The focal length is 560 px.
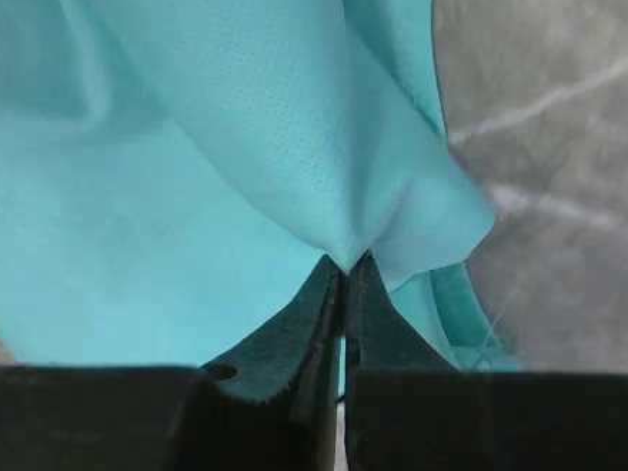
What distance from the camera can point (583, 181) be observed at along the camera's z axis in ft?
0.593

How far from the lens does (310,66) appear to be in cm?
13.4

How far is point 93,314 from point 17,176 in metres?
0.066

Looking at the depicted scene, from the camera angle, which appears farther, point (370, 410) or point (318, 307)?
point (318, 307)

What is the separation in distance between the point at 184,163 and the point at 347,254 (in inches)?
3.88

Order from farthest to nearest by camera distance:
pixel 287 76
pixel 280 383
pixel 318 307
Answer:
pixel 287 76 > pixel 318 307 > pixel 280 383

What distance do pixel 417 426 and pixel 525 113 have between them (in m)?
0.167

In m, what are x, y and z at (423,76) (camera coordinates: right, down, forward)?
(0.036, -0.052, 0.179)

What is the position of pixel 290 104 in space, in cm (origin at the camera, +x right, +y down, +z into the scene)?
(-0.6, -3.2, 13.4)

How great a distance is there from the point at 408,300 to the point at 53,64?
0.147 meters

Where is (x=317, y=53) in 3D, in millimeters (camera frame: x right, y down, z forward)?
(1, -44, 134)

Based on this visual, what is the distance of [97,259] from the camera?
0.786 ft

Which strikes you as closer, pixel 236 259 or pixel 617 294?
pixel 617 294

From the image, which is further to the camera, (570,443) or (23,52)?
(23,52)

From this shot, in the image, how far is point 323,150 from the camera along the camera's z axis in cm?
13.6

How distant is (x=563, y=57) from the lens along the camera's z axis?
6.63 inches

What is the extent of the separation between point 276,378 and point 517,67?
0.466ft

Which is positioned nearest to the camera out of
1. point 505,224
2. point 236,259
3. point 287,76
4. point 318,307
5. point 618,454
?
point 618,454

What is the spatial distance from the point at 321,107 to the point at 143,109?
0.088m

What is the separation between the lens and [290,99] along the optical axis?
134mm

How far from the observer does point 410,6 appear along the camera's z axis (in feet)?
0.564

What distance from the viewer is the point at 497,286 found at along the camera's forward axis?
0.202 m

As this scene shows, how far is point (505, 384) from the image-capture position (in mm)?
33
